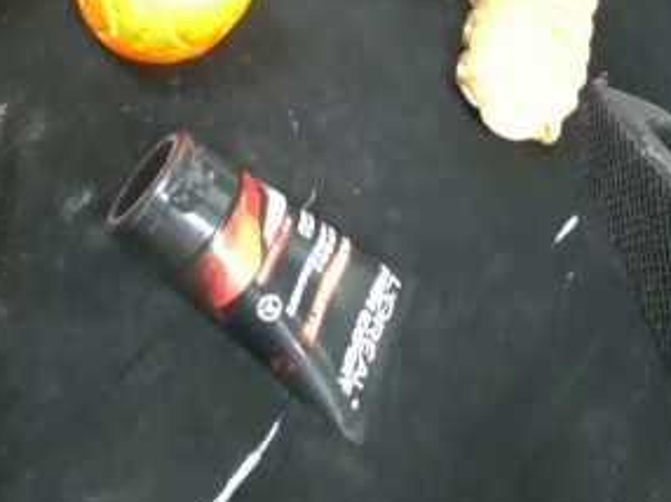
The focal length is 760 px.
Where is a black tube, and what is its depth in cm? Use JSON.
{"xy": [263, 285], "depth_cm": 27.3}
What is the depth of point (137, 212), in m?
0.260
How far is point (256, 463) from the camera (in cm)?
28.0
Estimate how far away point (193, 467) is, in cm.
27.2
